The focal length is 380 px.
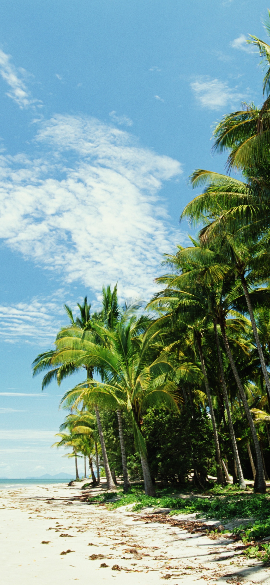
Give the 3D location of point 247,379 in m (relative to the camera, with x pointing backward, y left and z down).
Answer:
(-22.61, -6.63, 5.14)

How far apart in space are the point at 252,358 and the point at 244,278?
24.0 ft

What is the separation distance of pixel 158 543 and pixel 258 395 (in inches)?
1064

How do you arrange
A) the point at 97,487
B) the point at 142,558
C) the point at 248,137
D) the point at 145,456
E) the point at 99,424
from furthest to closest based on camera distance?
the point at 97,487 > the point at 99,424 > the point at 145,456 > the point at 248,137 > the point at 142,558

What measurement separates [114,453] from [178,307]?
1101 cm

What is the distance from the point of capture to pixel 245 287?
1418cm

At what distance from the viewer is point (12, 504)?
20422 millimetres

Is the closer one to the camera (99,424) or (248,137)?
(248,137)

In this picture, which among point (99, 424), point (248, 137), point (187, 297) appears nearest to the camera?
point (248, 137)

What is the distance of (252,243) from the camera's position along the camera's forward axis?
41.4 feet

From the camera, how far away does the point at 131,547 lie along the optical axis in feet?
24.7

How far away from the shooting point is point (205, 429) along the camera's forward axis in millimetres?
18250

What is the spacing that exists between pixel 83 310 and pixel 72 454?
27.4 m

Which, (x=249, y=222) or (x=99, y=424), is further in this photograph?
(x=99, y=424)

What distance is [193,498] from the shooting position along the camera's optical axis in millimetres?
14039

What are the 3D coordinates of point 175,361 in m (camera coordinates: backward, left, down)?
(-16.28, -1.74, 2.95)

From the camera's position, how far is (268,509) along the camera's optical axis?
26.3 ft

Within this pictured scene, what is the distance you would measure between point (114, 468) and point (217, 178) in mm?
19169

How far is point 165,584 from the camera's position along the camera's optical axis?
481 centimetres

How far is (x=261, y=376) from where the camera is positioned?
69.1 feet

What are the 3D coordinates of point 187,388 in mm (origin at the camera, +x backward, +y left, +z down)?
(-21531, -2936, 5405)

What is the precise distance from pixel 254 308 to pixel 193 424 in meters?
6.15

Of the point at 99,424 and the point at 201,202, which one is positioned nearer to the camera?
the point at 201,202
